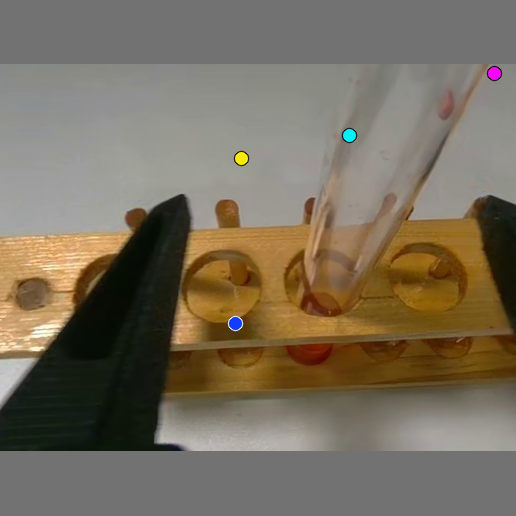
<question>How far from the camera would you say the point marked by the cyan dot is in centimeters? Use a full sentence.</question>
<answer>In camera coordinates, the point marked by the cyan dot has a depth of 7.0cm.</answer>
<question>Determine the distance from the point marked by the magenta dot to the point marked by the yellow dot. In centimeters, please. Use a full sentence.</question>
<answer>The point marked by the yellow dot lies at a distance from the point marked by the magenta dot of about 16.8cm.</answer>
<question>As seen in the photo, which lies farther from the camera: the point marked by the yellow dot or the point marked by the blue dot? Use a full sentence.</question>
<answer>Comparing the point marked by the blue dot and the point marked by the yellow dot, the more distant object is the point marked by the yellow dot.</answer>
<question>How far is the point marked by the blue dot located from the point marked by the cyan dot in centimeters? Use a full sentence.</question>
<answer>Going straight from the point marked by the blue dot to the point marked by the cyan dot covers 7.8cm.</answer>
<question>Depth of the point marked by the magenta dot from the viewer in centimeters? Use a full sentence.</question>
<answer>Along the camera's viewing axis, the point marked by the magenta dot is 28.6cm out.</answer>
